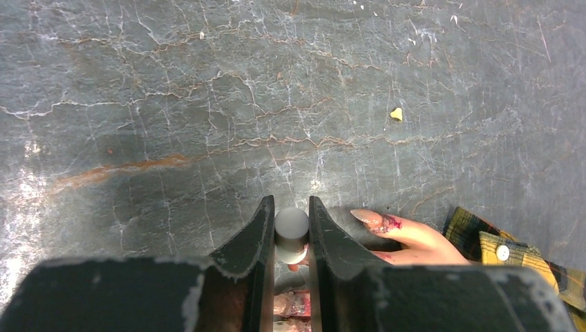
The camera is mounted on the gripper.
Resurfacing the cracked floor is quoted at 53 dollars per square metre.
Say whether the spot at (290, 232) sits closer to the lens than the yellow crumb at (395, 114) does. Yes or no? Yes
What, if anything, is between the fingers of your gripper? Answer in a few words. A pale, round-ended object
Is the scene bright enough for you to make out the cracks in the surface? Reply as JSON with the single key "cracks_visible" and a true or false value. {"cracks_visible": true}
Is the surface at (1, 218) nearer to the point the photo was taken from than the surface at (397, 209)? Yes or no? Yes
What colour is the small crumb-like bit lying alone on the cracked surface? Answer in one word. Yellow
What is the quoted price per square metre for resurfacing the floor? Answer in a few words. 53 dollars
